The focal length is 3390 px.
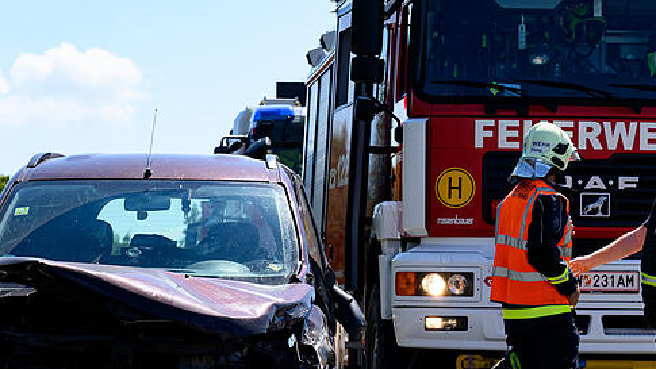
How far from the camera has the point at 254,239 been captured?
17.3 metres

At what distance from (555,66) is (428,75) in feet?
2.96

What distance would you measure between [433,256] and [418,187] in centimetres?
49

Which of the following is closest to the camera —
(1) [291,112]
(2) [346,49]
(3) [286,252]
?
(3) [286,252]

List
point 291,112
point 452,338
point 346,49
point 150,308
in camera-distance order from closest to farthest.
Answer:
point 150,308
point 452,338
point 346,49
point 291,112

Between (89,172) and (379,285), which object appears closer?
(89,172)

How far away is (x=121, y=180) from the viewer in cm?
1792

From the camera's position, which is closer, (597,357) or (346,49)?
(597,357)

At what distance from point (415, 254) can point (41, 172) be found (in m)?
4.72

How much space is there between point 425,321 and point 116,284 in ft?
25.7

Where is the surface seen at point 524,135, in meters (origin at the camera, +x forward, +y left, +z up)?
(22.67, -1.31, 0.33)

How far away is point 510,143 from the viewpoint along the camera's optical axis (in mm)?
22636

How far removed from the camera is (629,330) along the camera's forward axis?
2266 centimetres

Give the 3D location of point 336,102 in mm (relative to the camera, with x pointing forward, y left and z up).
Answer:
(28825, -69, 702)

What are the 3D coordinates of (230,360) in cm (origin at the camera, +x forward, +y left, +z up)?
(1489, 43, -77)

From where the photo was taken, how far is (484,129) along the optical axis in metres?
22.7

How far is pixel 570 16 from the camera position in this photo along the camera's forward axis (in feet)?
76.7

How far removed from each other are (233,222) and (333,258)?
10731 millimetres

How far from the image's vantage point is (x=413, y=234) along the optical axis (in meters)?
22.8

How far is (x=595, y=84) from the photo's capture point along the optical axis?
911 inches

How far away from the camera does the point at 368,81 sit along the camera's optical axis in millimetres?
23229

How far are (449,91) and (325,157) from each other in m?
7.13

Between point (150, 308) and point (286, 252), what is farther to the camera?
point (286, 252)
